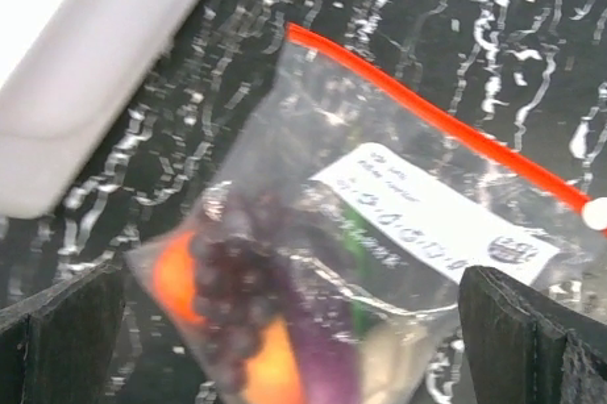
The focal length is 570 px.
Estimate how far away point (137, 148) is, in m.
0.51
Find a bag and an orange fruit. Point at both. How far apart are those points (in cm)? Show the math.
Bag: at (365, 198), depth ≈ 35.6 cm
Orange fruit: at (273, 395), depth ≈ 35.1 cm
Gap across the image ≈ 13.4 cm
Depth gap = 35.6 - 35.1 = 0.5 cm
Distance = √(gap across the image² + depth gap²) = √(13.4² + 0.5²) = 13.4 cm
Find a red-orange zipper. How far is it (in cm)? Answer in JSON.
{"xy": [486, 146], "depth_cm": 36.1}
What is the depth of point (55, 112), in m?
0.45
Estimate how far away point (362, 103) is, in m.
0.39
